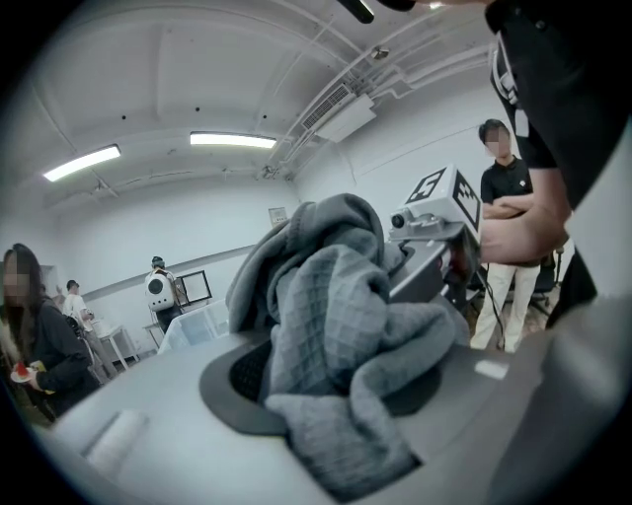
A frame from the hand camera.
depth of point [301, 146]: 2.6 m.
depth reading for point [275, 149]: 2.4 m.
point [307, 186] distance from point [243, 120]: 2.0 m.
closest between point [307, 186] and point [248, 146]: Point [248, 146].
